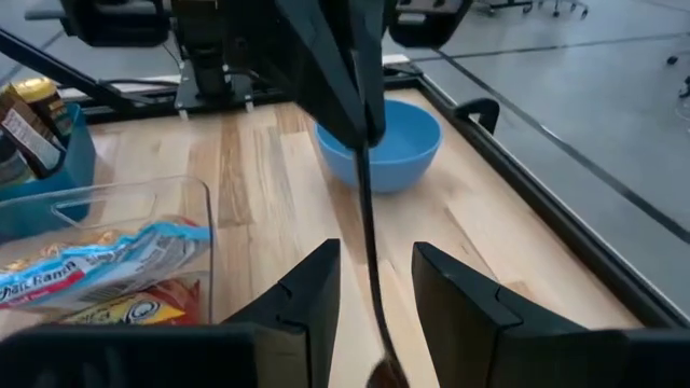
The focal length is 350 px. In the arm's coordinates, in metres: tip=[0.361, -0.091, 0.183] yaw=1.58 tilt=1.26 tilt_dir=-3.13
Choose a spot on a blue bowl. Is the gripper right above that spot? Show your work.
Blue bowl: at (405, 119)
Going straight down, the gripper lands: below the image
Offset right in the image ~ 0.069 m
Offset up in the image ~ 0.350 m
Image right, in the arm's axes = (cos(yaw), sin(yaw)) = (cos(1.58), sin(1.58)) = (-0.009, 1.000)
Image up, in the arm's axes = (-sin(yaw), cos(yaw)) = (-1.000, -0.009)
Move = offset right * image right + offset up * image up = 0.069 * (-0.009, 1.000) + 0.350 * (-1.000, -0.009) = (-0.351, 0.066) m
Goal = tip + move = (0.361, -0.091) + (-0.351, 0.066) = (0.010, -0.025) m
Distance to move = sqrt((-0.351)**2 + 0.066**2) = 0.357 m
Lined up (within 0.02 m)? 0.357 >= 0.02, so no
